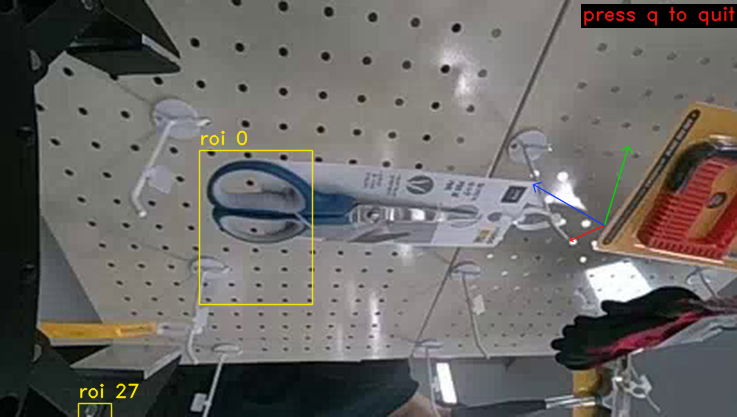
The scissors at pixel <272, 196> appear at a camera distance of 24 centimeters.
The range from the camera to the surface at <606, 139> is 34 centimeters.
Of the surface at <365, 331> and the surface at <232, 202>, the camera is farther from the surface at <365, 331>.
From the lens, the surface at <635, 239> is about 30 centimeters away.
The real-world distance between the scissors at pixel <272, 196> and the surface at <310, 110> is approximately 9 centimeters.
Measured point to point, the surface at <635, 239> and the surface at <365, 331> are 34 centimeters apart.
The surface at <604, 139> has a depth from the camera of 34 centimeters.
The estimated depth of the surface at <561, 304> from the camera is 52 centimeters.
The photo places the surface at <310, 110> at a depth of 30 centimeters.
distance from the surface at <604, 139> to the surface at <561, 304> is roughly 27 centimeters
